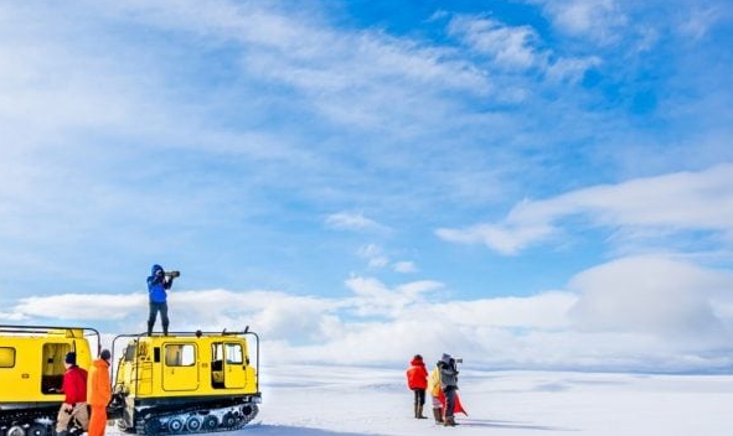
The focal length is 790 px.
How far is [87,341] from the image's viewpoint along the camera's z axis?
20.1 m

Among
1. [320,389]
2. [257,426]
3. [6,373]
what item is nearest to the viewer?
[6,373]

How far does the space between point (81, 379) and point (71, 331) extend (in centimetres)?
233

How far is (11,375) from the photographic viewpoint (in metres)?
18.9

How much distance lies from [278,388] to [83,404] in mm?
44359

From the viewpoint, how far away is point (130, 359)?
69.3 ft

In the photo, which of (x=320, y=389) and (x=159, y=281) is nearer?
(x=159, y=281)

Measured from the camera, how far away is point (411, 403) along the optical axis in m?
35.1

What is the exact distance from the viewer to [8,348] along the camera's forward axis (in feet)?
62.5

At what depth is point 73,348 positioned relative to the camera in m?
19.9

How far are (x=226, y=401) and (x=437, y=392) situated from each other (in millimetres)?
5834

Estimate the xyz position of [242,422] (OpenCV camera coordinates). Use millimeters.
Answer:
(-3341, 5525, 21456)

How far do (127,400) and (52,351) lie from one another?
2.24m

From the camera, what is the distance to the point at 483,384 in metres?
67.2

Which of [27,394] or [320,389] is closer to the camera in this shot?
[27,394]

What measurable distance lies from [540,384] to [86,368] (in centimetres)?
5243

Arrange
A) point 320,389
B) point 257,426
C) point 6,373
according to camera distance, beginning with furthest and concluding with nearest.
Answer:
point 320,389 → point 257,426 → point 6,373

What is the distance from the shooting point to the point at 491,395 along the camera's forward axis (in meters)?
43.8

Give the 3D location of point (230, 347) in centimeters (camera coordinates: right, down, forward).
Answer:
(-371, 352, 2159)

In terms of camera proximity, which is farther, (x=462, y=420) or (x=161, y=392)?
(x=462, y=420)

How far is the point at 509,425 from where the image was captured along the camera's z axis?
22226 millimetres

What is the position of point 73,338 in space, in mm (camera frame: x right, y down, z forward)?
(-7365, 3040, 19973)

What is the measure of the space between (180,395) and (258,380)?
7.21 feet
